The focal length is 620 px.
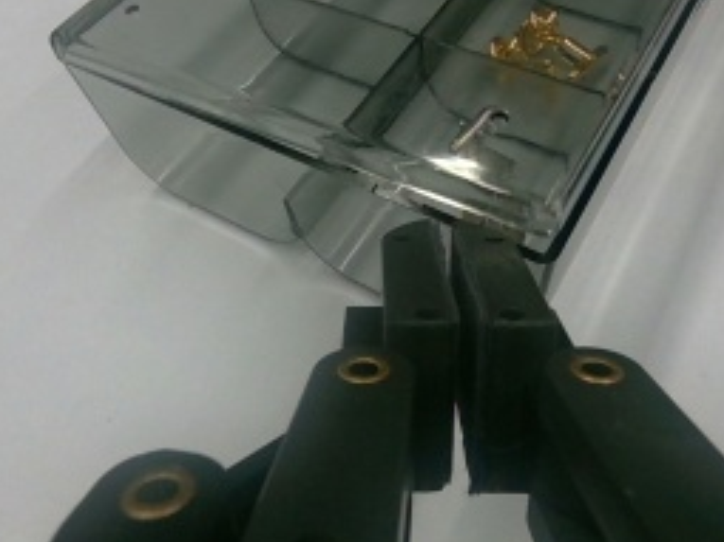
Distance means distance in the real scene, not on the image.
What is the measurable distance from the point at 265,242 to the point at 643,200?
101mm

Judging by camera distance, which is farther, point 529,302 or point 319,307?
point 319,307

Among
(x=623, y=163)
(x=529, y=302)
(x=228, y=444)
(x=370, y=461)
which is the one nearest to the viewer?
(x=370, y=461)

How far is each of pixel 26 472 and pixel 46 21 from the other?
170mm

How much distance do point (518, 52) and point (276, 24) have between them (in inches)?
2.88

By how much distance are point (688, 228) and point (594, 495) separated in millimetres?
116

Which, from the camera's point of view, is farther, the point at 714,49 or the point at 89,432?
the point at 714,49

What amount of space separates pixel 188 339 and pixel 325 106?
3.22 inches

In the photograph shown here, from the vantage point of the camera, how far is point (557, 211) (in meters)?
0.094

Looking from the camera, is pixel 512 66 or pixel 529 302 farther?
pixel 512 66

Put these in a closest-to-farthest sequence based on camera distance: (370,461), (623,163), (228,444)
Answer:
(370,461)
(228,444)
(623,163)

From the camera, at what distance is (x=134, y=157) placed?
0.558 feet

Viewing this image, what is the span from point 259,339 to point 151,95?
2.38 inches

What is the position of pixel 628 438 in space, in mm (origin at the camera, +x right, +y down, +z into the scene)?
(28, 17, 61)

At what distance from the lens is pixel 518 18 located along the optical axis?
19.9cm

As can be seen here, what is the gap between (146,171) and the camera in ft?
0.576

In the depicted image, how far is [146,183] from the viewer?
0.184 m

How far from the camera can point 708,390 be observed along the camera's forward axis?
13.0 cm

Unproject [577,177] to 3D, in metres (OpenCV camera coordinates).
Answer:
(0.038, -0.016, 0.105)

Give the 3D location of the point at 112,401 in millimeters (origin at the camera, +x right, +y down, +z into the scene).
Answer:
(-59, 31, 148)

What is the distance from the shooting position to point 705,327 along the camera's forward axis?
138 millimetres

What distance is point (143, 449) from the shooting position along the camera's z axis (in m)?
0.142

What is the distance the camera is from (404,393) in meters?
0.070
